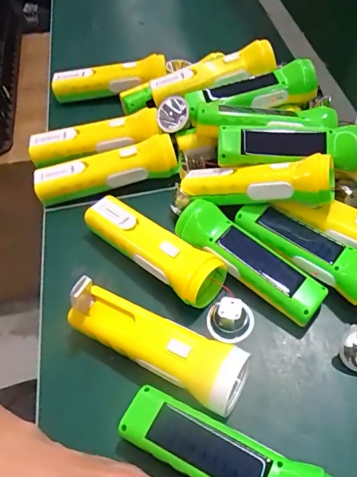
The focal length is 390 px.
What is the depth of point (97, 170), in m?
0.446
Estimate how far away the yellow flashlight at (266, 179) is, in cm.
42.6
